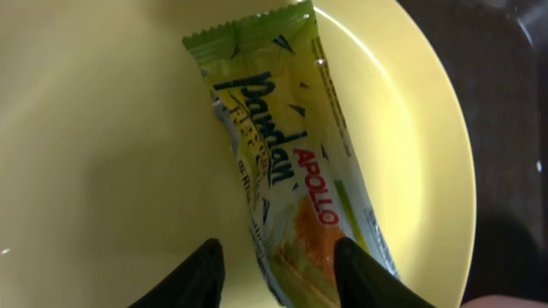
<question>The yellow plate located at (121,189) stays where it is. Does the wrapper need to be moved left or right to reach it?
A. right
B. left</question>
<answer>B</answer>
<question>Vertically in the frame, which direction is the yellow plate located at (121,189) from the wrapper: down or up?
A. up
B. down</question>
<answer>B</answer>
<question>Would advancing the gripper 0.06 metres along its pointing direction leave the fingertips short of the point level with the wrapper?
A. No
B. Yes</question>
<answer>A</answer>
